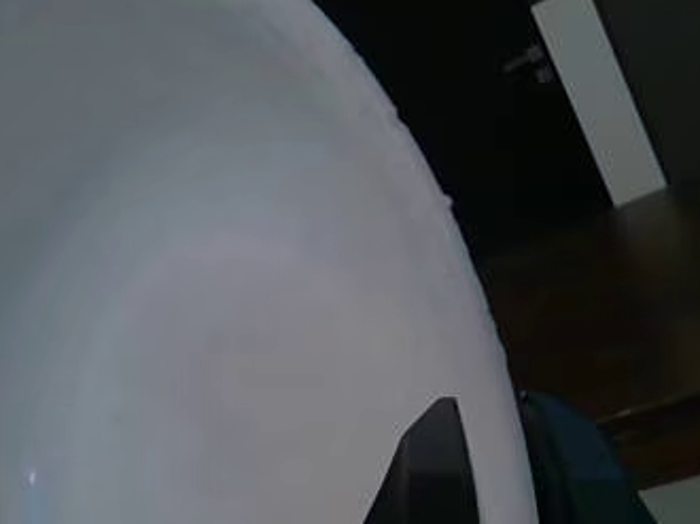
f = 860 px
The distance from the camera to the bowl located at [77, 404] comes out to 14.8 centimetres.
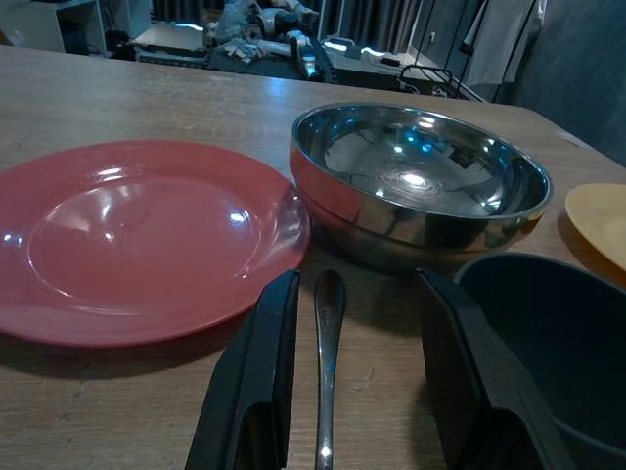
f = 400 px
The distance from the camera to the steel bowl located at [420, 186] comes out to 30.2 centimetres.
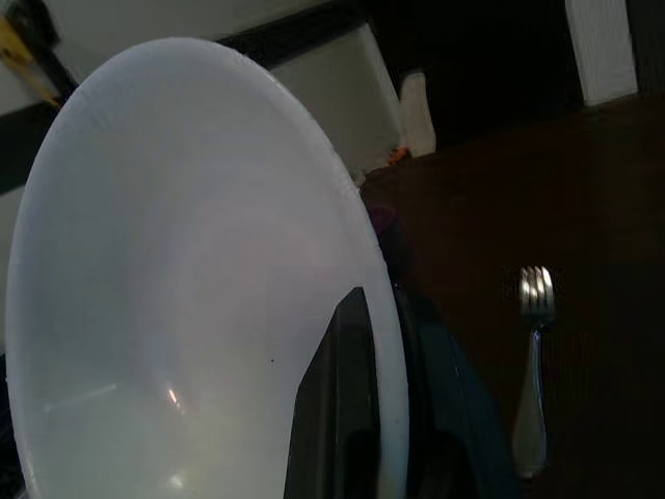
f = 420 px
The distance from the camera to the plate located at [186, 290] comes out to 14.1 centimetres.
